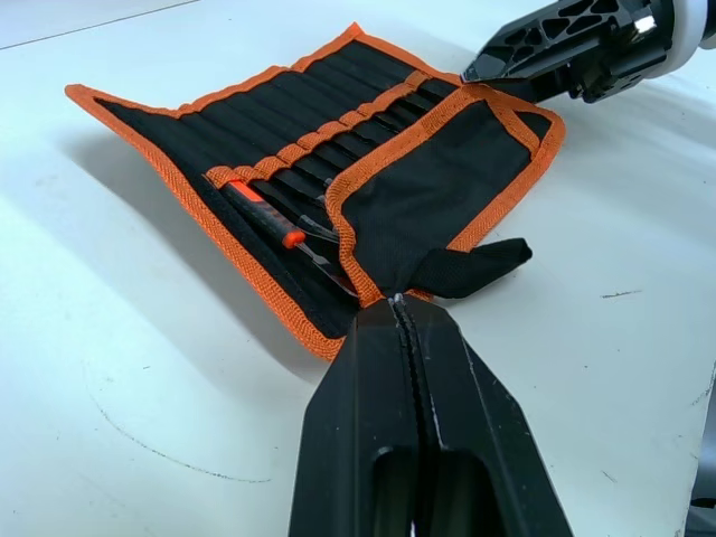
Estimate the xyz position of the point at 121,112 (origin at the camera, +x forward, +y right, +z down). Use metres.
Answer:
(0.187, -0.101, -0.066)

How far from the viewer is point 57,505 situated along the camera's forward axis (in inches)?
4.29

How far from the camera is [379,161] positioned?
20.2 cm

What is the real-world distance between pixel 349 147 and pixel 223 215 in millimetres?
78

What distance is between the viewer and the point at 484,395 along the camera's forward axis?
0.065 meters

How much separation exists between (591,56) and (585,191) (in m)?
0.077

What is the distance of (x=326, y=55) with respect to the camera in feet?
0.893

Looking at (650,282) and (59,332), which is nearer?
(59,332)

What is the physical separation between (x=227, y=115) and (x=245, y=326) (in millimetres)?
124

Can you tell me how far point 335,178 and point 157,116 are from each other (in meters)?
0.087

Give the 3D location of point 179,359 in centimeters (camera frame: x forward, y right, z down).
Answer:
(13.8, -5.6, 2.9)

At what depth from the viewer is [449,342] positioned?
74 mm

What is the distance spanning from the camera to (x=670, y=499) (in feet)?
0.419

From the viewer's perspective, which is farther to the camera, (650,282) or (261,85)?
(261,85)

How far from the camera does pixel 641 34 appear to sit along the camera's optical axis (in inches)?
8.61

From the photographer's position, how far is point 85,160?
19.3 centimetres

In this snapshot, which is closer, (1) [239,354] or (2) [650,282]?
(1) [239,354]

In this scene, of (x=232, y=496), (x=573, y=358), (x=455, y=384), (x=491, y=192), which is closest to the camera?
(x=455, y=384)

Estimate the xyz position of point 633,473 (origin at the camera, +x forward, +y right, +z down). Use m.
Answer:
(0.132, 0.083, 0.062)

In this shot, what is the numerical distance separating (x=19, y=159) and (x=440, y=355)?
0.209 metres

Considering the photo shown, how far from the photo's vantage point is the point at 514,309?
0.166 metres

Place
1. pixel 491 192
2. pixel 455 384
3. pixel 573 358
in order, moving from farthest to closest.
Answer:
1. pixel 491 192
2. pixel 573 358
3. pixel 455 384

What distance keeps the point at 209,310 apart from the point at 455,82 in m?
0.195
